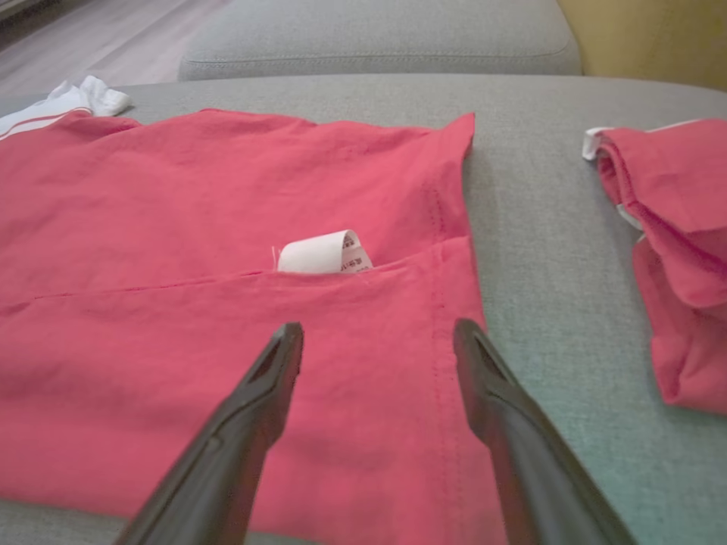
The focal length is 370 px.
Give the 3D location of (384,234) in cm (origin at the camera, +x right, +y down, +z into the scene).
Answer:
(0.9, -1.6, 16.3)

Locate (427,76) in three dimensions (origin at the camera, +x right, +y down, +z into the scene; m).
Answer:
(0.054, -0.163, 0.322)

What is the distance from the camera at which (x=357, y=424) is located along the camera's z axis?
0.12 m

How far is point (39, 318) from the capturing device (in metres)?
0.16

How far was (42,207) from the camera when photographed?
0.21 m

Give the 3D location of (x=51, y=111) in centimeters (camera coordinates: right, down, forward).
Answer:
(-25.5, -13.2, 31.3)

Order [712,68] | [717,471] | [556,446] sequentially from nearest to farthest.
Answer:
[556,446]
[717,471]
[712,68]

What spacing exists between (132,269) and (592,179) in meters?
0.24

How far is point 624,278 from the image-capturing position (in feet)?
0.52

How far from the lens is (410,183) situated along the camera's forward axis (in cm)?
16.6

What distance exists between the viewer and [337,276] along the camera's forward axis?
0.481 feet

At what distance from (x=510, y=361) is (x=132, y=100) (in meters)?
0.36

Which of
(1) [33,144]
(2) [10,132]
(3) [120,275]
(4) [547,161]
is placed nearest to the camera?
(3) [120,275]

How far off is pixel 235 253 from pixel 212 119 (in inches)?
4.38

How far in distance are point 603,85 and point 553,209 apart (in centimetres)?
18.5

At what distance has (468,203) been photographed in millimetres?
195

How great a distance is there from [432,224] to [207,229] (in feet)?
0.36

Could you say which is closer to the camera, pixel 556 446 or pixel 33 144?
pixel 556 446

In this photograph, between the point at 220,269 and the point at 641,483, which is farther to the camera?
the point at 220,269

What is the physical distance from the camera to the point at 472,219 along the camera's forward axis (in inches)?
7.37

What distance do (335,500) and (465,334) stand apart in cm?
6.6

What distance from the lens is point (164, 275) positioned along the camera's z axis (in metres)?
0.17

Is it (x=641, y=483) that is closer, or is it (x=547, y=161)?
(x=641, y=483)
